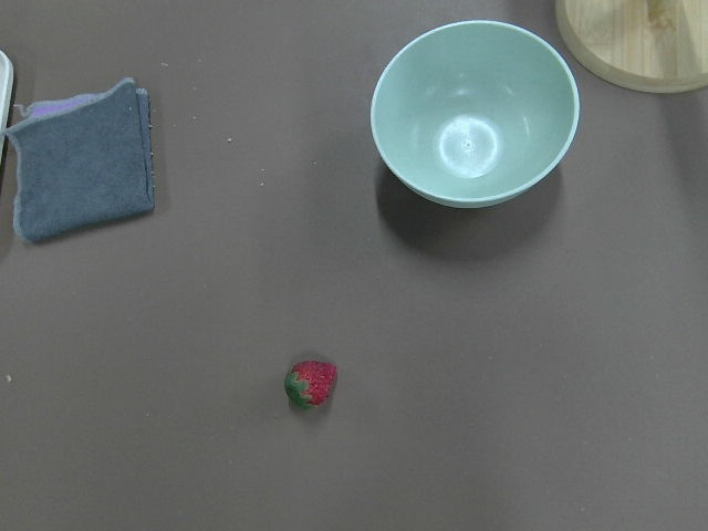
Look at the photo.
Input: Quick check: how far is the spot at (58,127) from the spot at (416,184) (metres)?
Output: 0.328
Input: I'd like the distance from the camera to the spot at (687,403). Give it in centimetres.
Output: 32.0
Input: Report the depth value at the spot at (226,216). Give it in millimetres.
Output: 412
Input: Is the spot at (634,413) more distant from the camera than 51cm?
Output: No
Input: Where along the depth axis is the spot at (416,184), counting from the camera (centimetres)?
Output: 35.5
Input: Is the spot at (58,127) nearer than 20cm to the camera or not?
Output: No
